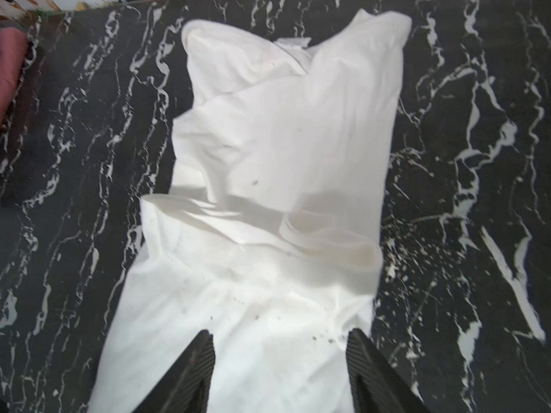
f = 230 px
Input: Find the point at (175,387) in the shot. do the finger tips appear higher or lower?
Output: higher
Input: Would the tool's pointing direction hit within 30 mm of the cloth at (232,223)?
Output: no
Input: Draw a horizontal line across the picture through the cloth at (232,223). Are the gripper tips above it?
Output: no
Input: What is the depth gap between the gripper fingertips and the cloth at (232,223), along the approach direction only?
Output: approximately 4.6 in
